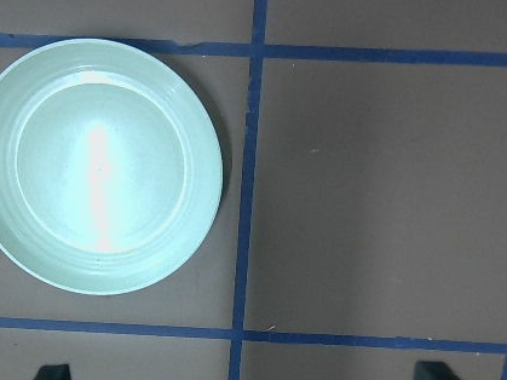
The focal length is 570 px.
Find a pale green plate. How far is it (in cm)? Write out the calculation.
Pixel: (94, 166)
Opposite edges: (93, 39), (93, 294)
Size in the image = 294 − 39 = 255 px
Physical size ≈ 19.8 cm
Depth = focal length × physical size / size in the image = 570 × 19.8 / 255 = 44.3 cm
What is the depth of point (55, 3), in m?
0.424
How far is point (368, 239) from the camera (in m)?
0.465
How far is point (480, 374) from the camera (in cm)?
49.6
